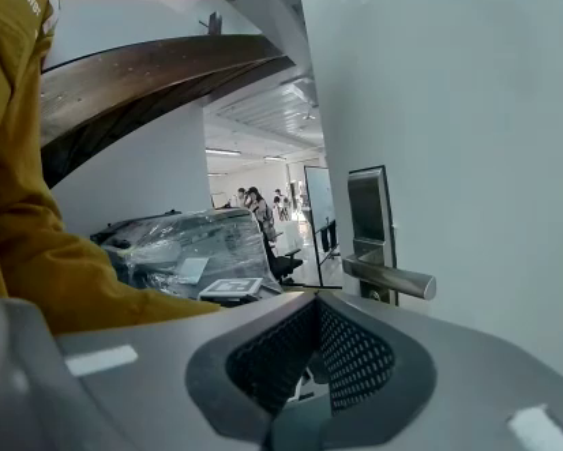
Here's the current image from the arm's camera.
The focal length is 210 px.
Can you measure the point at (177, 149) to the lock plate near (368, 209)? 2.20 meters
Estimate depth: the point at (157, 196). 1.86 meters
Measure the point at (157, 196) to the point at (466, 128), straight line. 2.20 meters
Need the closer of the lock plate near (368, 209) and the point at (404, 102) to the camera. the point at (404, 102)
